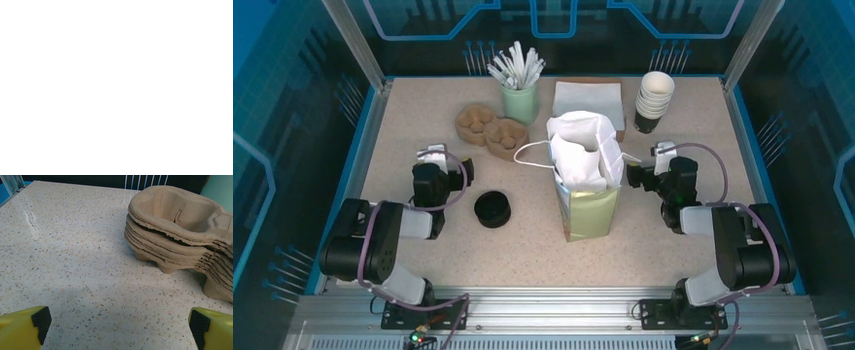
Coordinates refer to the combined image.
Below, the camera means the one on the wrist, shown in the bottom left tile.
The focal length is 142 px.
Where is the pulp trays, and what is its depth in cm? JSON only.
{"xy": [178, 229], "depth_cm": 13.4}
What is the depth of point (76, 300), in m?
0.171
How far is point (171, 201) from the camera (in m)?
0.199
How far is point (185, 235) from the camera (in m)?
0.133
